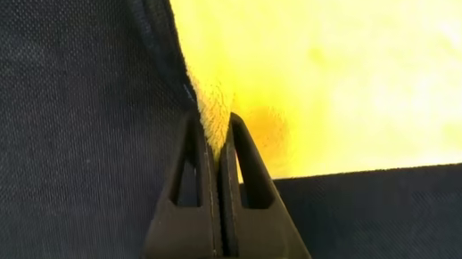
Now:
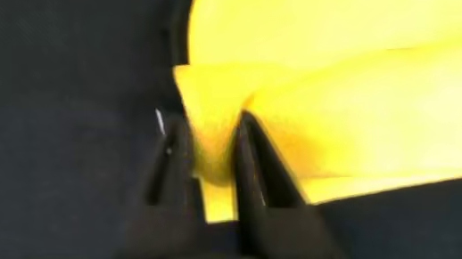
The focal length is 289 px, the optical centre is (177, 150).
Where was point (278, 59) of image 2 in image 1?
out of view
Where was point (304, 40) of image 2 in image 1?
out of view
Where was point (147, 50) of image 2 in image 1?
out of view
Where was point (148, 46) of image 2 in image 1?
out of view
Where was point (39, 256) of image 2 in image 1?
out of view
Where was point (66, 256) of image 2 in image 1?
out of view
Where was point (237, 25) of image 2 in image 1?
out of view
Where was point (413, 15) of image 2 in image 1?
out of view
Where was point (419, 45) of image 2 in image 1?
out of view
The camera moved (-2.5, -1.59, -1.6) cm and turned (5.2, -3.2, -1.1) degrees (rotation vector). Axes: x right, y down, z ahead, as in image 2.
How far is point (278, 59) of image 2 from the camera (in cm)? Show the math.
Same point in image 1: out of view, so can't triangulate
Estimated depth ≈ 16.8 cm
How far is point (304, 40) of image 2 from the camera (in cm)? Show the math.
Same point in image 1: out of view, so can't triangulate
Estimated depth ≈ 16.6 cm
